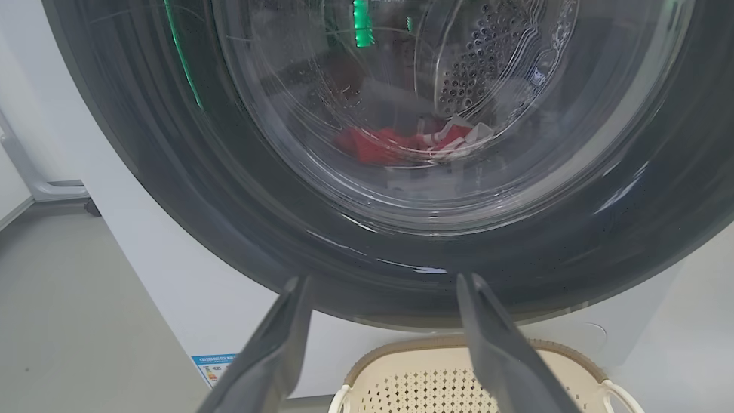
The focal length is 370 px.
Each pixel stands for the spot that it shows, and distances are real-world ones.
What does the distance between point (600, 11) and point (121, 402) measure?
25.25 inches

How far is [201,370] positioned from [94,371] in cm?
16.3

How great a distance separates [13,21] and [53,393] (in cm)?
44.1

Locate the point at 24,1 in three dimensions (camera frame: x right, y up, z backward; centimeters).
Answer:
(-21.7, 13.0, -24.0)

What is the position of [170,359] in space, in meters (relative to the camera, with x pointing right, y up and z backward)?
(-0.275, -0.213, -0.498)

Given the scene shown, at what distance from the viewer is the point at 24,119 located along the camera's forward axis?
0.87 metres

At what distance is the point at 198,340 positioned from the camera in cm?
41.0

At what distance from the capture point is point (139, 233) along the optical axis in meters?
0.34

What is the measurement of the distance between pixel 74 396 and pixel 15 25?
43.1 cm

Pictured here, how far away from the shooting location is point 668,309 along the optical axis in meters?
0.66

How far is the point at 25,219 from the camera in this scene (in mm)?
831

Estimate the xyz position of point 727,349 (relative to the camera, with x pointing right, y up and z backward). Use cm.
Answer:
(64.2, -25.2, -58.3)

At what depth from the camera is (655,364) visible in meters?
0.55

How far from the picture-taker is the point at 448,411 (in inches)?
17.53

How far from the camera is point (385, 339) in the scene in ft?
1.32

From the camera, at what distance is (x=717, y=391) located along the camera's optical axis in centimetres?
51.2

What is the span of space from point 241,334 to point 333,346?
0.11 m
